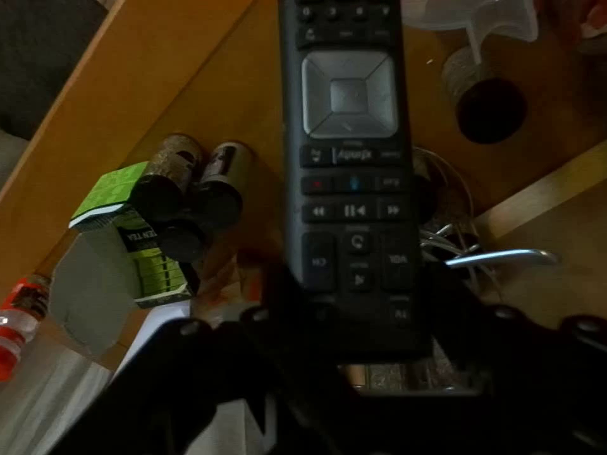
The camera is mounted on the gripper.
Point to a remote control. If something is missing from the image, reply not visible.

351,177

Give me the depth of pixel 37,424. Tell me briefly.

It's roughly 96.8 centimetres from the lens.

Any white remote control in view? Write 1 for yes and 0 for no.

0

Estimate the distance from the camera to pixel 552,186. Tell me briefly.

45.8 centimetres, roughly.

